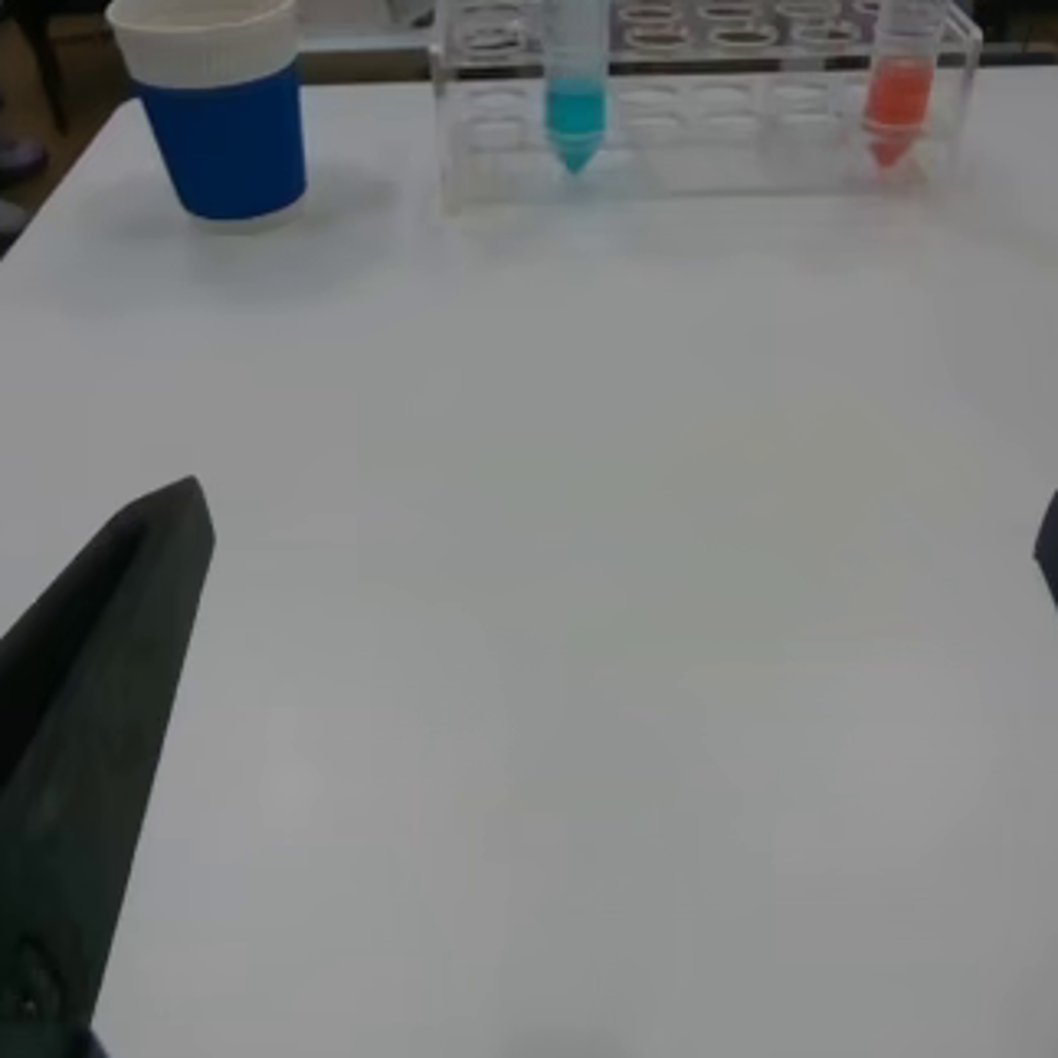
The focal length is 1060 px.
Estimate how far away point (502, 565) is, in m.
0.322
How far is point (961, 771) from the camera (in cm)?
26.5
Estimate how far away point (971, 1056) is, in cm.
21.5
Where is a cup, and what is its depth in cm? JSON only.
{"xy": [237, 132], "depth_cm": 44.7}
